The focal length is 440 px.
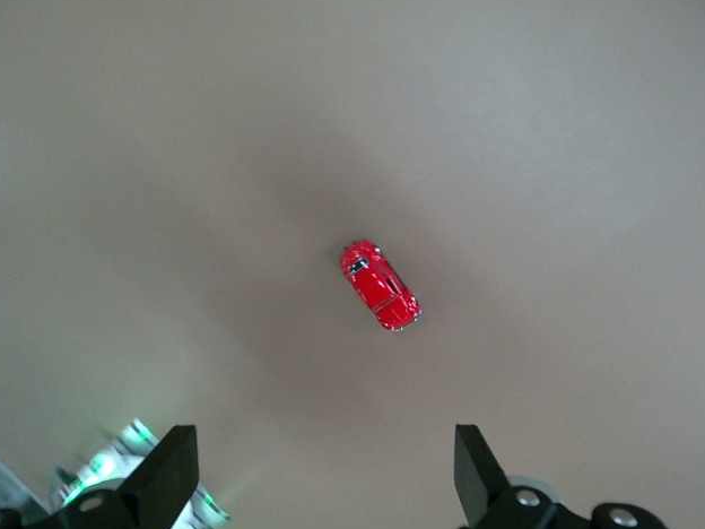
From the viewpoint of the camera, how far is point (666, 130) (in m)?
0.32

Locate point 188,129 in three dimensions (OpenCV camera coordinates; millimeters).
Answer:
(-149, -122, 396)

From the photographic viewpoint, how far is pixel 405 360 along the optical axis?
41.6 centimetres

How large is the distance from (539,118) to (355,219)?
6.62 inches

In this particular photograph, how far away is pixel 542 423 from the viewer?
40.1cm

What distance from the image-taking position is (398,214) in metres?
0.38

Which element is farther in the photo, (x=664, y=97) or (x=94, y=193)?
(x=94, y=193)

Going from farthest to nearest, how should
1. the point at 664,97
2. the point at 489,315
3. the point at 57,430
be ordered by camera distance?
1. the point at 57,430
2. the point at 489,315
3. the point at 664,97

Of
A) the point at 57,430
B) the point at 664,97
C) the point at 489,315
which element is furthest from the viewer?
the point at 57,430

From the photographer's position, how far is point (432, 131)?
355mm

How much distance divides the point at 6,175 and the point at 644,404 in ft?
2.14

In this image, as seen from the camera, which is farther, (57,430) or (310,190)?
(57,430)

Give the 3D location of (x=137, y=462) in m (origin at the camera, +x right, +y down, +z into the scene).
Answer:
(-0.253, 0.233, 0.510)

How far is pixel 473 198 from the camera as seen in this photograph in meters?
0.36

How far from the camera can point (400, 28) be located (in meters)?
0.34

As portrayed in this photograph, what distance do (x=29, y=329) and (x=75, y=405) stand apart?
0.10 m

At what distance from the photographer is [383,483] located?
0.46m

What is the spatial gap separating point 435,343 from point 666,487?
0.24 metres

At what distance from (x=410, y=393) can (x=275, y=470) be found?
0.19 metres

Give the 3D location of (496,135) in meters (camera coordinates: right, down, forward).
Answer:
(0.114, -0.102, 0.345)

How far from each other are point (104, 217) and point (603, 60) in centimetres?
46.1

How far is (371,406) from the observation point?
43.8 centimetres

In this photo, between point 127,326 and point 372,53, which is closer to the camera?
point 372,53
